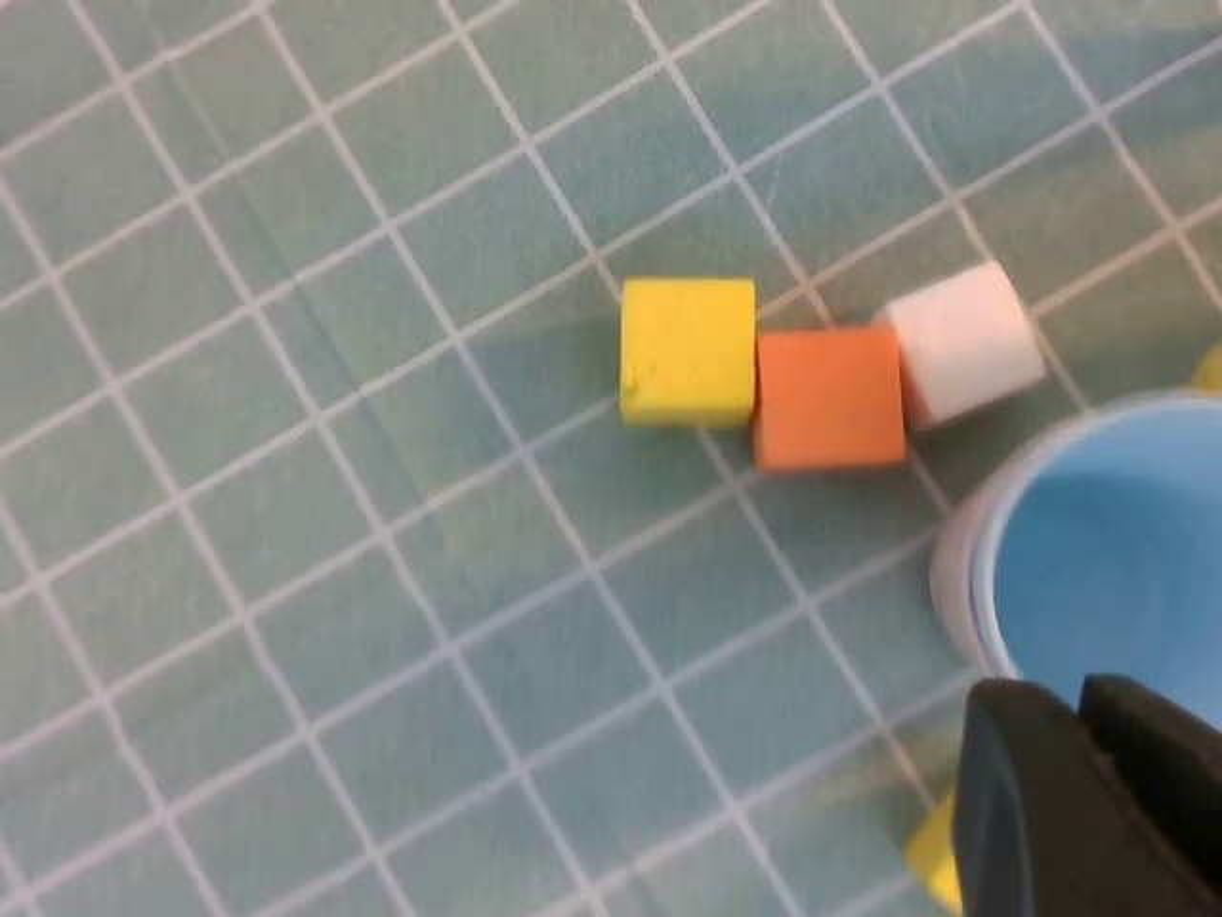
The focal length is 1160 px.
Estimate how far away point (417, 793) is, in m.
0.34
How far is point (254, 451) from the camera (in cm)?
35.7
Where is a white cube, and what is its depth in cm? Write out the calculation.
Position in the image: (961, 344)
Endpoints: (903, 367), (1026, 316)
Size in pixels = √((1026 − 903)² + (367 − 316)²) = 133 px
Physical size ≈ 3.5 cm
Depth = focal length × physical size ÷ size in pixels = 1160 × 3.5 ÷ 133 = 30.5 cm
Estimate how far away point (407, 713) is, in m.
0.34
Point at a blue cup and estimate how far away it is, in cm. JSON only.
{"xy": [1110, 556], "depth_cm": 31.3}
